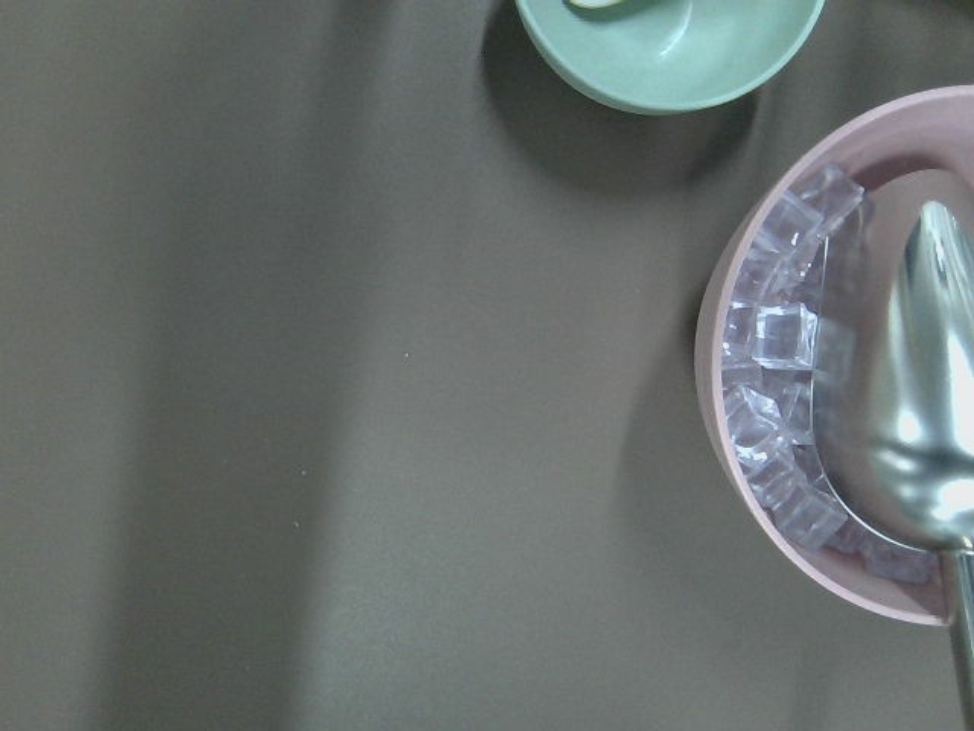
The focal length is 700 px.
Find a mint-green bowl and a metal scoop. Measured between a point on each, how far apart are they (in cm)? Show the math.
Mint-green bowl: at (647, 57), depth: about 33.5 cm
Metal scoop: at (894, 361), depth: about 27.0 cm
Difference in the image plane: about 16.6 cm
Depth difference = 33.5 - 27.0 = 6.5 cm
Distance = sqrt(difference in the image plane^2 + depth difference^2) = sqrt(16.6^2 + 6.5^2) = 17.8 cm
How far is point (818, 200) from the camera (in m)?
0.290
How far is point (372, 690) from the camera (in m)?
0.347
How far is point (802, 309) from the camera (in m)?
0.294
